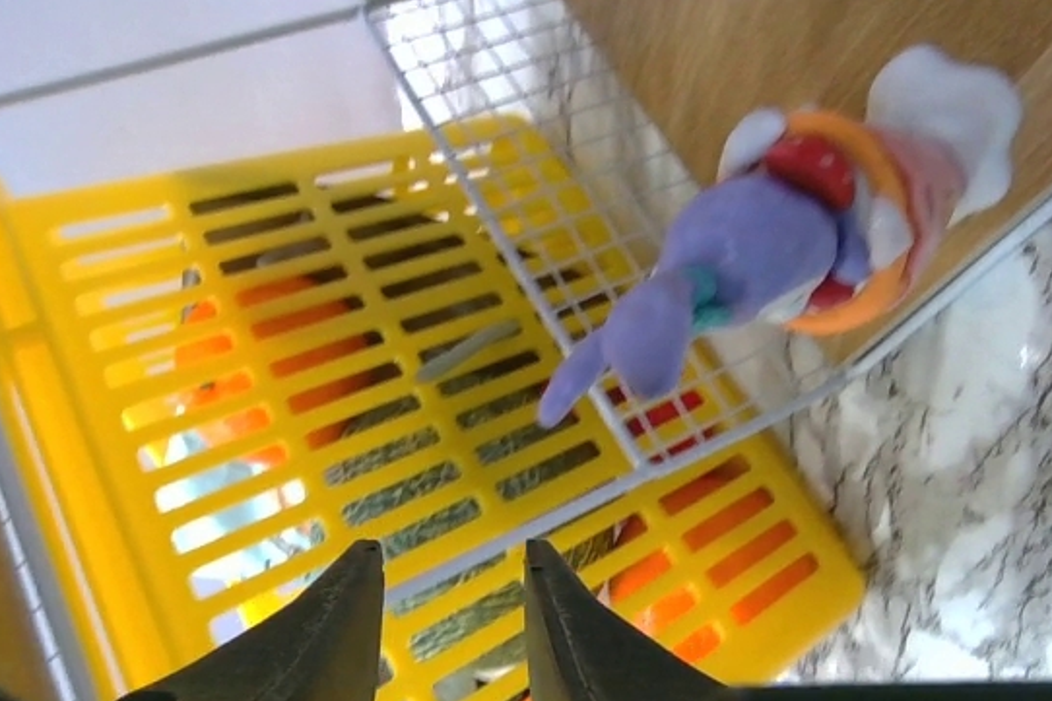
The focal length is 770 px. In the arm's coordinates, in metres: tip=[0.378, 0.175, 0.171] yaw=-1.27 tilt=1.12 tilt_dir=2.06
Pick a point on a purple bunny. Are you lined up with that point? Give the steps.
Purple bunny: at (754, 243)
Where the gripper would land if it went straight down: (1023, 292)
Offset right in the picture: about -0.017 m
Offset up in the picture: about 0.036 m
Picture right, in the arm's axes = (cos(yaw), sin(yaw)) = (cos(-1.27), sin(-1.27)) = (0.296, -0.955)
Picture up, in the arm's axes = (-sin(yaw), cos(yaw)) = (0.955, 0.296)
Move = offset right * picture right + offset up * picture up = -0.017 * (0.296, -0.955) + 0.036 * (0.955, 0.296) = (0.029, 0.027) m
Goal = tip + move = (0.378, 0.175) + (0.029, 0.027) = (0.407, 0.202) m
Length of the move = sqrt(0.029^2 + 0.027^2) = 0.040 m
Lined up (within 0.02 m)? 0.040 >= 0.02, so no
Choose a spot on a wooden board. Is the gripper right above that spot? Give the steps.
Wooden board: at (705, 57)
Where the gripper would land if it went straight down: (1023, 292)
Offset right in the picture: about -0.110 m
Offset up in the picture: about 0.004 m
Picture right, in the arm's axes = (cos(yaw), sin(yaw)) = (cos(-1.27), sin(-1.27)) = (0.296, -0.955)
Picture up, in the arm's axes = (-sin(yaw), cos(yaw)) = (0.955, 0.296)
Move = offset right * picture right + offset up * picture up = -0.110 * (0.296, -0.955) + 0.004 * (0.955, 0.296) = (-0.029, 0.106) m
Goal = tip + move = (0.378, 0.175) + (-0.029, 0.106) = (0.349, 0.281) m
Length of the move = sqrt((-0.029)^2 + 0.106^2) = 0.110 m
Lined up (within 0.02 m)? 0.110 >= 0.02, so no
